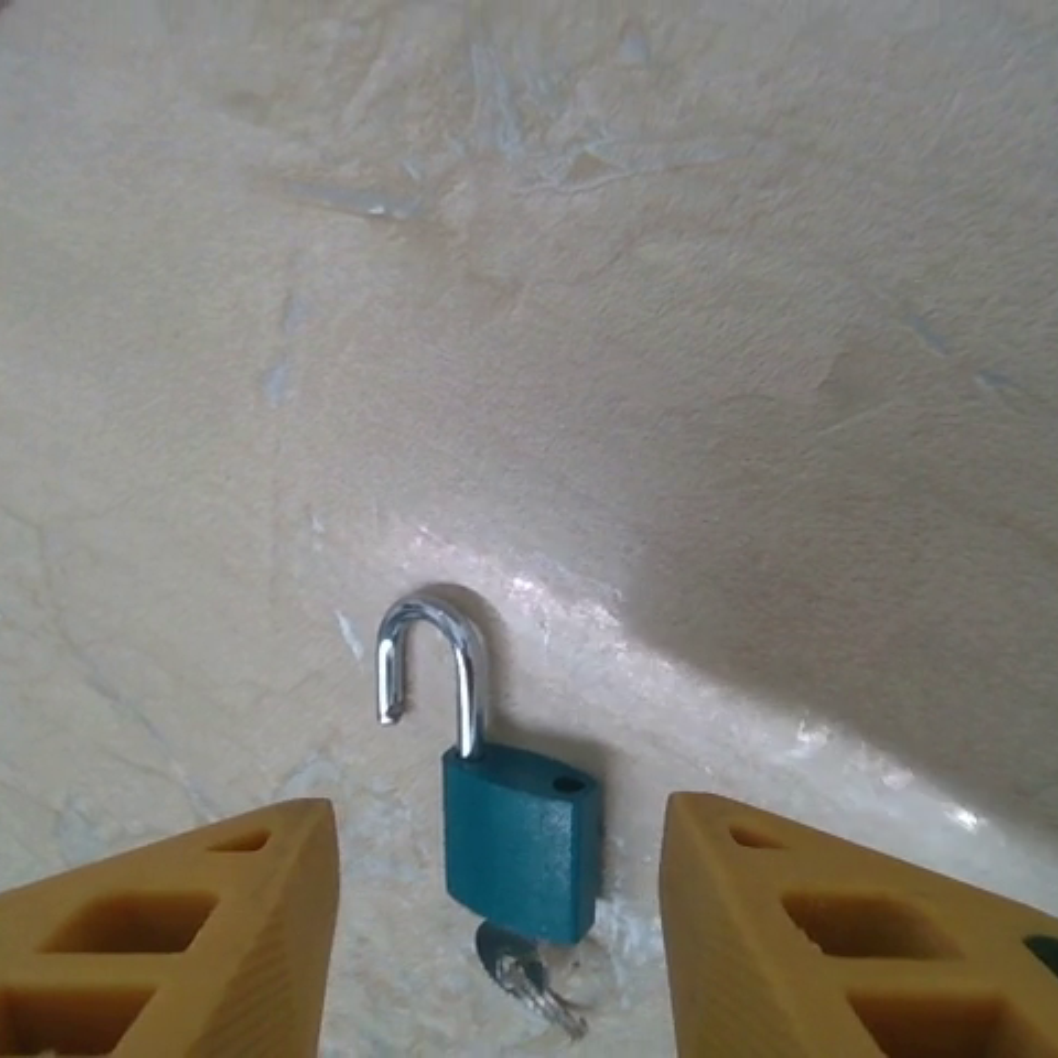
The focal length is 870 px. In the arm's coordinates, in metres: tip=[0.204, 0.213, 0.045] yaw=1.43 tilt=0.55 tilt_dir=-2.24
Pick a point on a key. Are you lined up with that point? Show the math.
Key: pixel (534, 981)
Where the gripper would land: (621, 712)
Offset right in the image ≈ -0.014 m
Offset up in the image ≈ -0.051 m
Image right, in the arm's axes = (cos(yaw), sin(yaw)) = (cos(1.43), sin(1.43)) = (0.140, 0.990)
Image up, in the arm's axes = (-sin(yaw), cos(yaw)) = (-0.990, 0.140)
Move = offset right × image right + offset up × image up = -0.014 × (0.140, 0.990) + (-0.051) × (-0.990, 0.140) = (0.049, -0.021) m
New position = tip + move = (0.204, 0.213) + (0.049, -0.021) = (0.253, 0.192) m
Distance to move = √(0.049² + (-0.021)²) = 0.053 m
Lined up (within 0.02 m)? 0.053 ≥ 0.02, so no
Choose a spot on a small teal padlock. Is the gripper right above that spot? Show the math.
Small teal padlock: pixel (523, 838)
Where the gripper would land: (621, 712)
Offset right in the image ≈ -0.010 m
Offset up in the image ≈ -0.019 m
Image right, in the arm's axes = (cos(yaw), sin(yaw)) = (cos(1.43), sin(1.43)) = (0.140, 0.990)
Image up, in the arm's axes = (-sin(yaw), cos(yaw)) = (-0.990, 0.140)
Move = offset right × image right + offset up × image up = -0.010 × (0.140, 0.990) + (-0.019) × (-0.990, 0.140) = (0.017, -0.013) m
New position = tip + move = (0.204, 0.213) + (0.017, -0.013) = (0.221, 0.200) m
Distance to move = √(0.017² + (-0.013)²) = 0.021 m
Lined up (within 0.02 m)? 0.021 ≥ 0.02, so no
